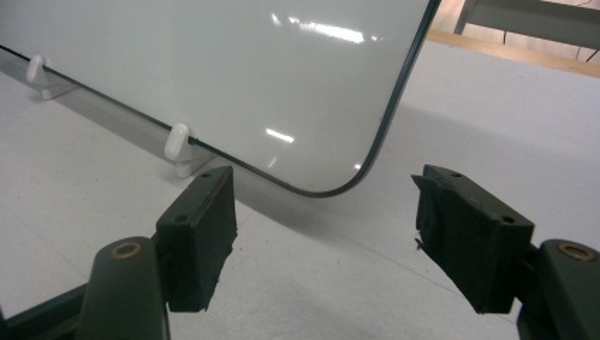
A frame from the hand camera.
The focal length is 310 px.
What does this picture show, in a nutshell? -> It shows the open dark jaws of a gripper near the rounded corner of a shiny, pale panel held by white clips.
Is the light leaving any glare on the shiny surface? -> Yes, several bright white reflections.
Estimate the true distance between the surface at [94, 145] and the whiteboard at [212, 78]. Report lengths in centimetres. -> 11.5 cm
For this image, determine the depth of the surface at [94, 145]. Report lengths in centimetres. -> 22.6 cm
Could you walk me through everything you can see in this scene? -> A glossy pale panel with a dark edge and a rounded corner is held along one side by small white clips, in front of a plain whitish surface. Two dark gripper fingers reach in from the lower left and lower right. A strip of wood-coloured edging and a grey bar show at the top right.
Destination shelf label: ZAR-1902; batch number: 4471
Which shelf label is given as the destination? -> The destination shelf label is ZAR-1902.
